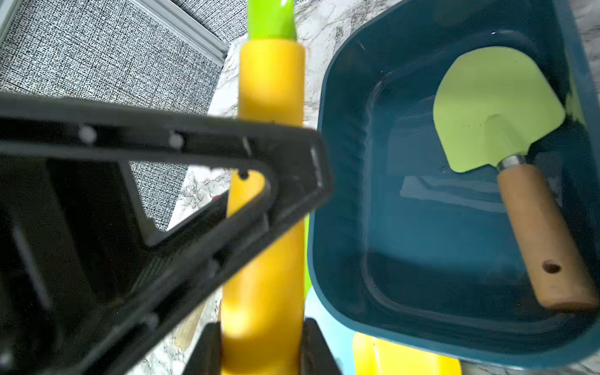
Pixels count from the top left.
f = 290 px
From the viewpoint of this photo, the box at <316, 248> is 23.7 cm away.
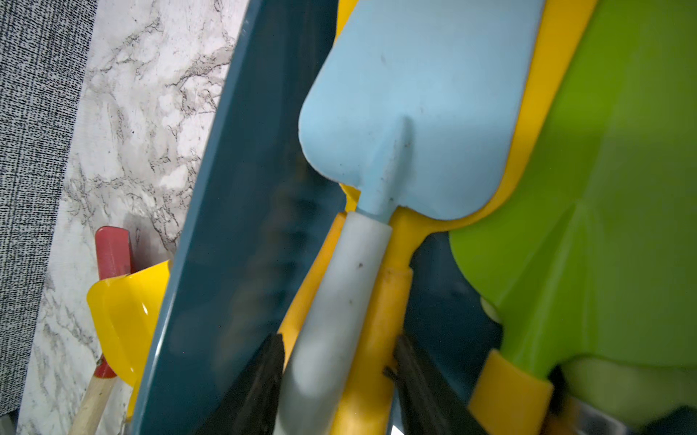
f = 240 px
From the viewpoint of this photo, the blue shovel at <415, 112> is 8.0 cm away.
